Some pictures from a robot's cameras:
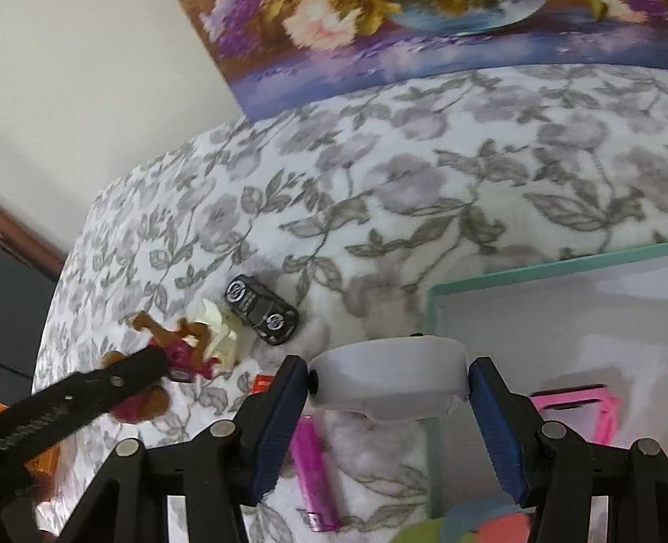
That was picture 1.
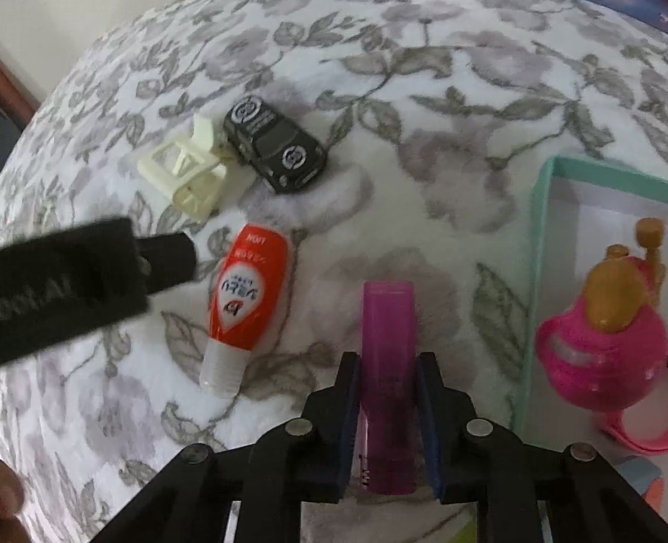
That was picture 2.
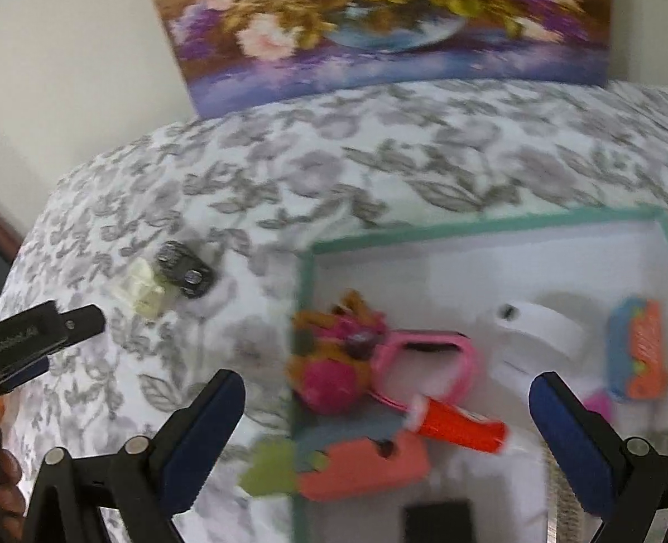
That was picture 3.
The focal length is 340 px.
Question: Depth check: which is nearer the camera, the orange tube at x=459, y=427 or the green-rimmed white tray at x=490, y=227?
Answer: The orange tube.

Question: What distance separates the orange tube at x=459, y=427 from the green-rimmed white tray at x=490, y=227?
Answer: Roughly 5.4 in.

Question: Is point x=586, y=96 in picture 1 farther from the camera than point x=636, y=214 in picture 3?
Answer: Yes.

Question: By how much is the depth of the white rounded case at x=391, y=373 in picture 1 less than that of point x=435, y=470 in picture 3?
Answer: 2.9 in.

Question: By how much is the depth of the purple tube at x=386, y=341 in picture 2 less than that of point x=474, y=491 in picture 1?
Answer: 1.3 in.

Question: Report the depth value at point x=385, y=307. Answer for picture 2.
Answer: Roughly 4.8 in.

